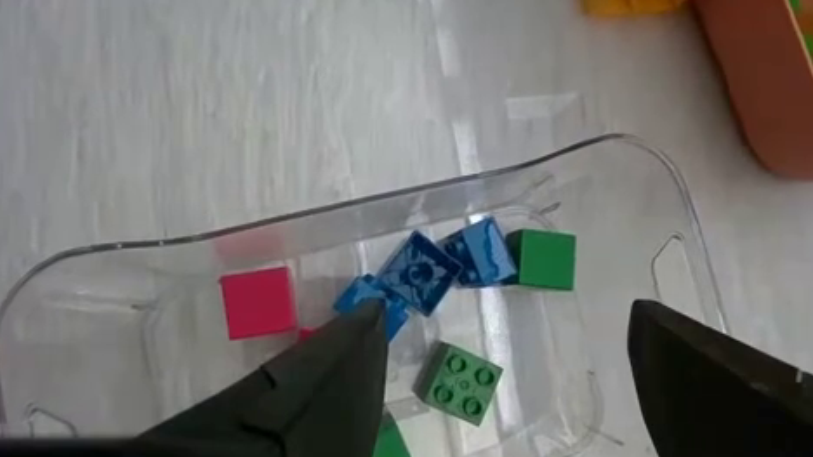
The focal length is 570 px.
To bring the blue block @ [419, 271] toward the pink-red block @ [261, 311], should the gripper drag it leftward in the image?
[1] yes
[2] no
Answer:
1
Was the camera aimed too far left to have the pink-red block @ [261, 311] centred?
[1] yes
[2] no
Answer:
2
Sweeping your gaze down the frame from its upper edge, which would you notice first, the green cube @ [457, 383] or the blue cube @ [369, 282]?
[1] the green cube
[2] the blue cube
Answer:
2
